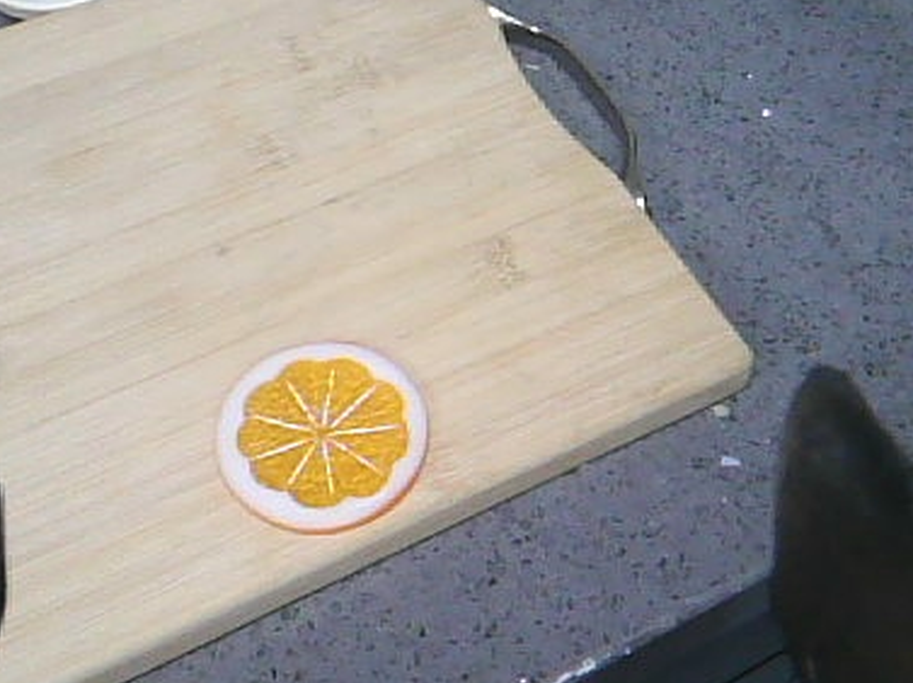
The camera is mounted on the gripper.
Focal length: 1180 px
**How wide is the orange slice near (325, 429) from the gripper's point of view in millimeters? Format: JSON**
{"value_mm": 58}

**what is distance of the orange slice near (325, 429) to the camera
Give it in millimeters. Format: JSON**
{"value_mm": 327}

